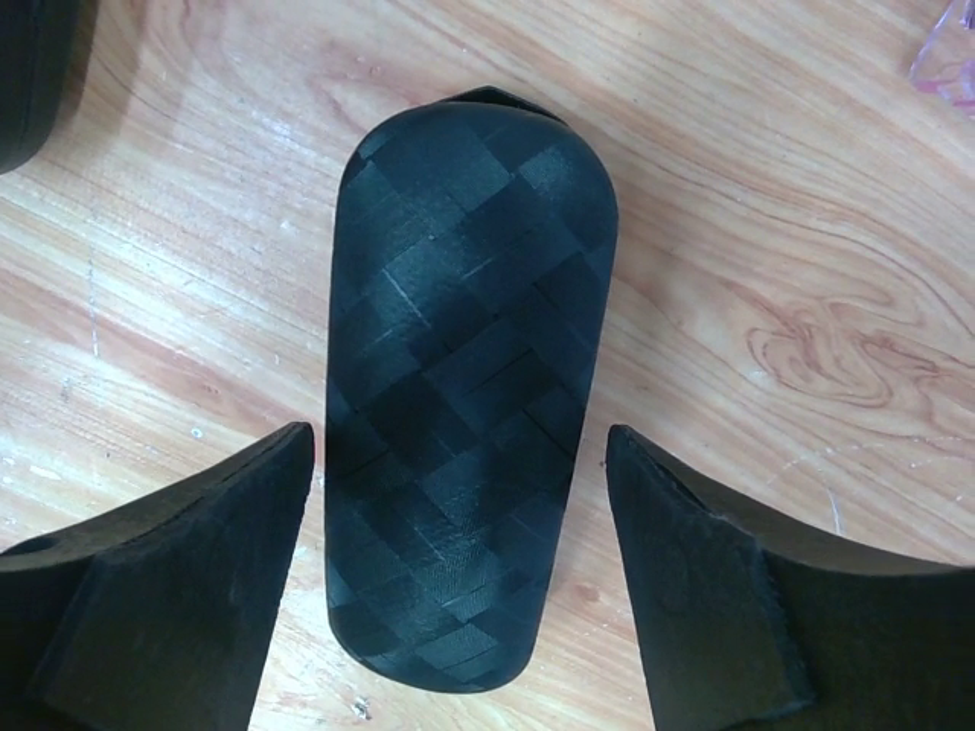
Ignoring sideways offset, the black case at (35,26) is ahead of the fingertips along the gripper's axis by 4.5 centimetres.
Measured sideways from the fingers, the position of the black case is 8.3 centimetres to the left.
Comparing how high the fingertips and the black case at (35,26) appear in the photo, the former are lower.
